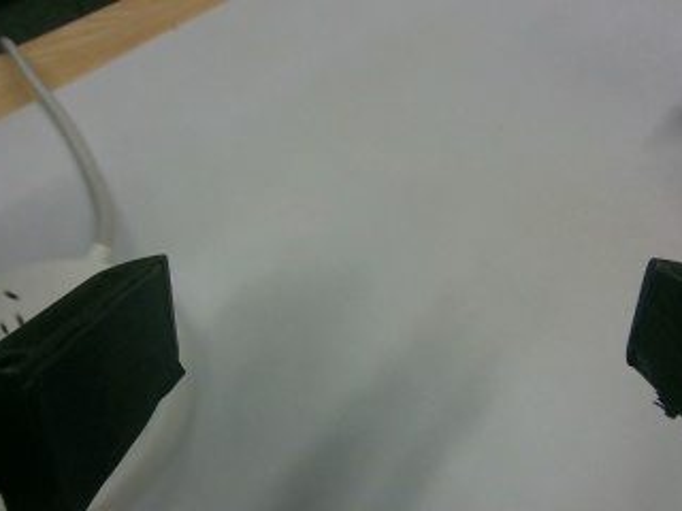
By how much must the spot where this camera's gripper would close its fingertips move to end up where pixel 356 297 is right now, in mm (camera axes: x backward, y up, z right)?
(-124, -14, -6)

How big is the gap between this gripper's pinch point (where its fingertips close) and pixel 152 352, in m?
0.06

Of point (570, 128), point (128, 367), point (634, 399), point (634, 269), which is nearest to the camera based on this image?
point (128, 367)

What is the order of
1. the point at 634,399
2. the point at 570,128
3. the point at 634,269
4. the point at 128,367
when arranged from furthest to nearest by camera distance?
the point at 570,128 → the point at 634,269 → the point at 634,399 → the point at 128,367

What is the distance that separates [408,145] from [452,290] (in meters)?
0.11

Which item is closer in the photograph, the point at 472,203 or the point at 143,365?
the point at 143,365

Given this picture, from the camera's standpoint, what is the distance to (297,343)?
223 mm

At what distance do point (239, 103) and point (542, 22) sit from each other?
26.1cm

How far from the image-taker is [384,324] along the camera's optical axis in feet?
0.75

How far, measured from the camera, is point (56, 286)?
20.5 centimetres

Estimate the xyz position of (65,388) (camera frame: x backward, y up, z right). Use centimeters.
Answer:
(-6.1, -1.7, -3.6)

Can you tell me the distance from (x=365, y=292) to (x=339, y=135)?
0.12 metres

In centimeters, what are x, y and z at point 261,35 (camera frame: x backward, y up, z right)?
(-35.8, 17.0, -6.1)

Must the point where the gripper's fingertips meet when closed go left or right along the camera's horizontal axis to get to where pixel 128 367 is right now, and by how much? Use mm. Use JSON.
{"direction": "left", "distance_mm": 47}

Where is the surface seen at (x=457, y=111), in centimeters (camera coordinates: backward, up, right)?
(-31.6, 9.9, 8.0)

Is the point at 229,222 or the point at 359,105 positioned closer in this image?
the point at 229,222

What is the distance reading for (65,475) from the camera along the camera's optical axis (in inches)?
2.43

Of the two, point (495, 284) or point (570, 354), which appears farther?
point (495, 284)

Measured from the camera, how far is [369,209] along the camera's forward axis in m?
0.27

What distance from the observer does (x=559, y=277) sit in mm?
245

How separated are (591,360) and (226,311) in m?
0.18

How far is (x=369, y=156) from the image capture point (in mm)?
291

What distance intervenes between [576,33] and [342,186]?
25.6cm

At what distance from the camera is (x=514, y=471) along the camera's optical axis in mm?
194

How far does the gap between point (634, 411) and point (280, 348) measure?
0.549ft

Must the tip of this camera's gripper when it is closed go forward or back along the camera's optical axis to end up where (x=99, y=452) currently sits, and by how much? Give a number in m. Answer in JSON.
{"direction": "back", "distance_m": 0.045}

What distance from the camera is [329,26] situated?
367 mm
